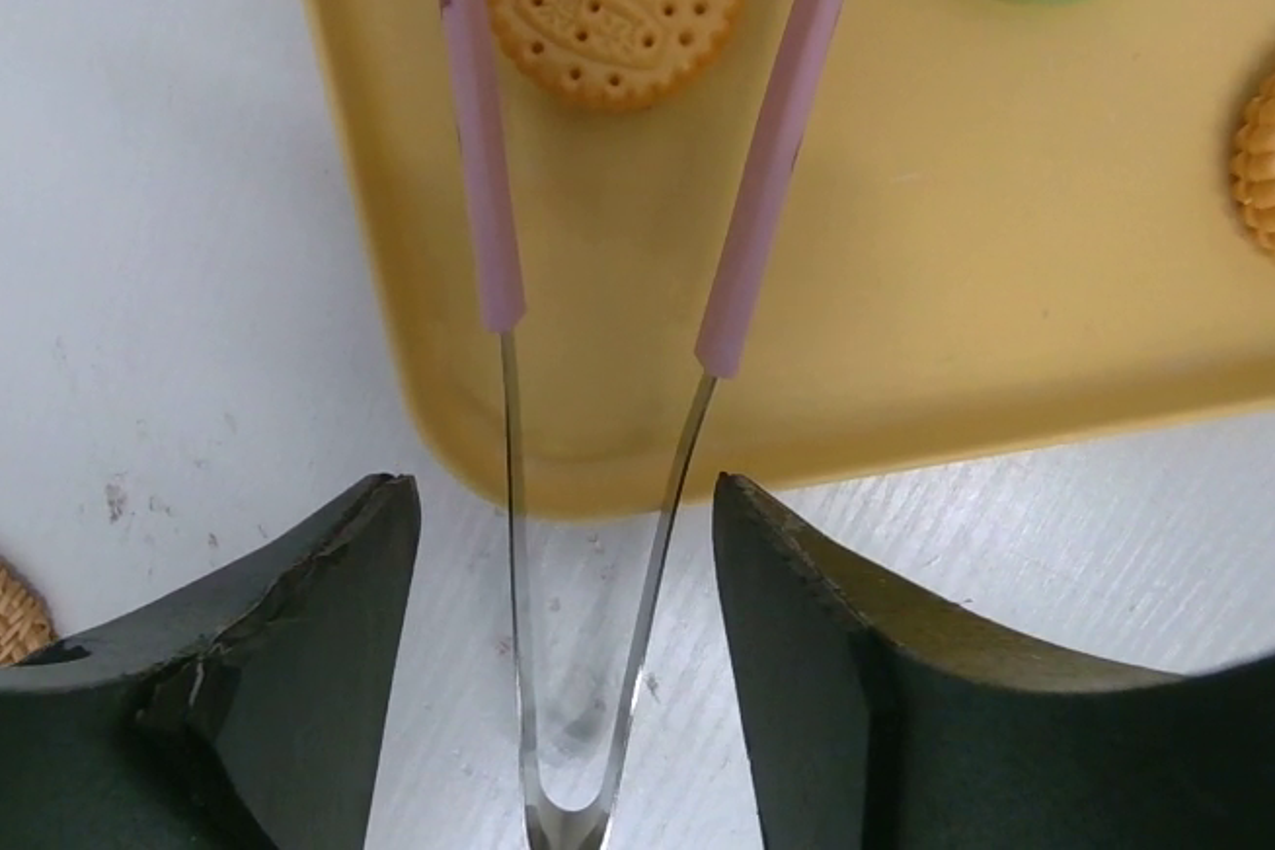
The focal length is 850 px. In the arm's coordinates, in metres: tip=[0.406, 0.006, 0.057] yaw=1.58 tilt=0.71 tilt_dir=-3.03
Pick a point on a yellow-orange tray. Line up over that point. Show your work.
Yellow-orange tray: at (999, 305)
Where the gripper would land: (575, 453)
Error right in the picture ≈ 0.083 m
Error up in the picture ≈ 0.032 m
Picture right, in the arm's axes = (cos(yaw), sin(yaw)) = (cos(1.58), sin(1.58)) = (-0.009, 1.000)
Picture up, in the arm's axes = (-sin(yaw), cos(yaw)) = (-1.000, -0.009)
Move = error right × picture right + error up × picture up = 0.083 × (-0.009, 1.000) + 0.032 × (-1.000, -0.009) = (-0.033, 0.083) m
Goal = tip + move = (0.406, 0.006) + (-0.033, 0.083) = (0.373, 0.089) m
Length of the move = √((-0.033)² + 0.083²) = 0.089 m
Lined up before the move (within 0.02 m)? 0.089 ≥ 0.02, so no
